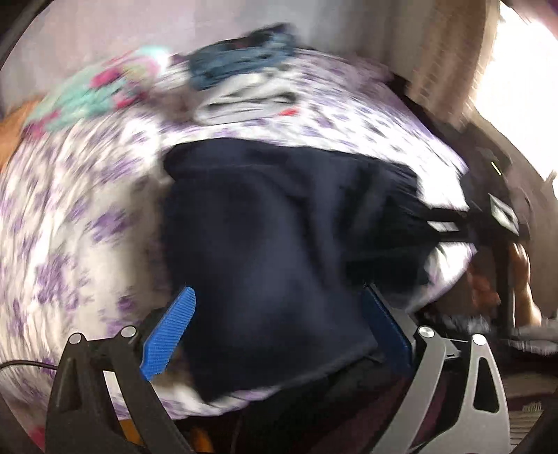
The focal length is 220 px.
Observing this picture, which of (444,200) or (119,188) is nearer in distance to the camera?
(119,188)

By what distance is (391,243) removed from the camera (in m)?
0.169

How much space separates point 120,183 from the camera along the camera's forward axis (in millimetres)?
203

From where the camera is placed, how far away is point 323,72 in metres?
0.678

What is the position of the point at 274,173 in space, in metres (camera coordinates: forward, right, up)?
(0.169, -0.002, 0.045)

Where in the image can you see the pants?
(279, 244)

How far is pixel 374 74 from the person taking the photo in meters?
0.707

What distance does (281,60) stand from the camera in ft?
1.070

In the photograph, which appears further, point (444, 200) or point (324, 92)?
point (324, 92)

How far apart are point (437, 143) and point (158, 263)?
86.0cm

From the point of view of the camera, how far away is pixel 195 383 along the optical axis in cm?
10.9

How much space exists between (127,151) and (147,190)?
0.115m

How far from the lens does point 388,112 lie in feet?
2.102

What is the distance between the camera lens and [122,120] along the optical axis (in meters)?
0.295

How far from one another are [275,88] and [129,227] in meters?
0.351

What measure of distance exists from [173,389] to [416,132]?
33.74 inches

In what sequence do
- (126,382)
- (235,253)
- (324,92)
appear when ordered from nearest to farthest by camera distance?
(126,382), (235,253), (324,92)

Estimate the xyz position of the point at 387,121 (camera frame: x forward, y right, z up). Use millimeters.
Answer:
(565, 356, 350)
